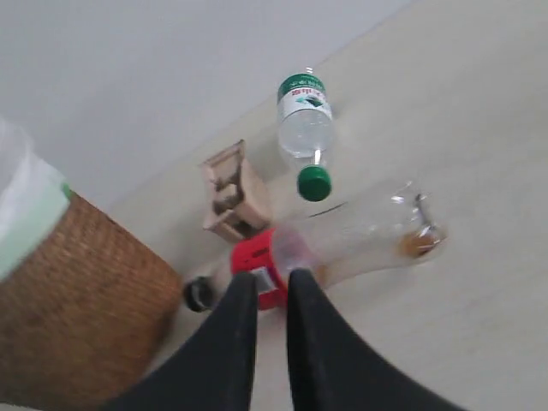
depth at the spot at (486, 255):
11 inches.
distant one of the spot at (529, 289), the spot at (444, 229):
The spot at (444, 229).
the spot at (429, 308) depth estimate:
11 inches.
